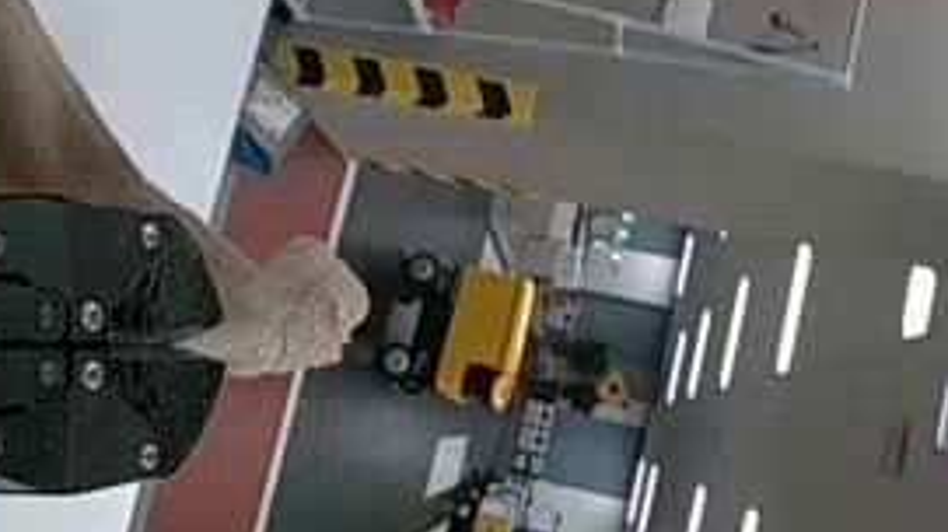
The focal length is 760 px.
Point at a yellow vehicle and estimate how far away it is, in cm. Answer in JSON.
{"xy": [460, 316], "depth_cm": 417.1}
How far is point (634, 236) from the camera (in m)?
14.34
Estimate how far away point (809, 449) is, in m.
5.19
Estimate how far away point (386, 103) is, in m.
2.37
